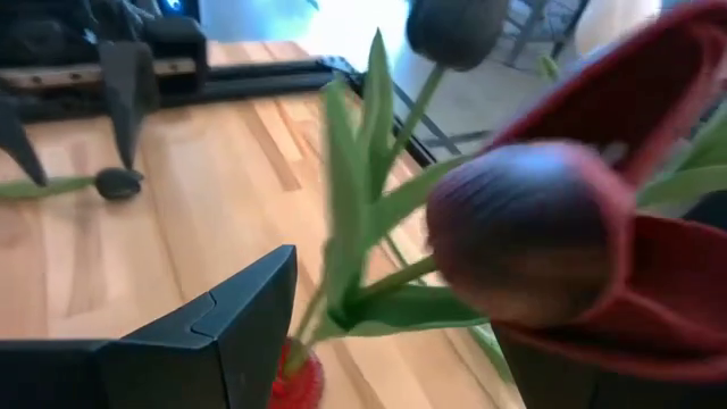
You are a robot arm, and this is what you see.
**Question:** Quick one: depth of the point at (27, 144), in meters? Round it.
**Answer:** 0.19 m or so.

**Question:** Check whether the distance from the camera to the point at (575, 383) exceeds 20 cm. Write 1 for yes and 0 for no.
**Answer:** 0

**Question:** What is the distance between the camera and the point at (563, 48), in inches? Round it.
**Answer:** 130 in or so.

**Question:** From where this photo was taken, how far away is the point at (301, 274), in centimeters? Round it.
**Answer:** The point at (301, 274) sits about 38 cm away.

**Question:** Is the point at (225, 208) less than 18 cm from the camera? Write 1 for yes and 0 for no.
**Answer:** 0

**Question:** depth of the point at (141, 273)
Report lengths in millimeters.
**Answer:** About 349 mm from the camera.

